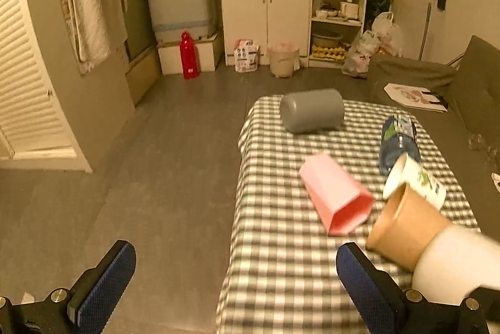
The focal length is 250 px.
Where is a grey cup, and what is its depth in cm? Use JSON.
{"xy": [310, 110], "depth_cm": 38.3}
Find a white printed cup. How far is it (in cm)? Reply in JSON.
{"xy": [416, 180], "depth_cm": 25.1}
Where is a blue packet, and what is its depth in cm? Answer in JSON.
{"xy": [396, 140], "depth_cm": 30.6}
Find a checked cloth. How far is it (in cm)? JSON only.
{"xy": [284, 280], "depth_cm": 24.0}
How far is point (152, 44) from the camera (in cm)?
175.4
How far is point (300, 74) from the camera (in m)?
1.80
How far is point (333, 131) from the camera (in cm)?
42.3
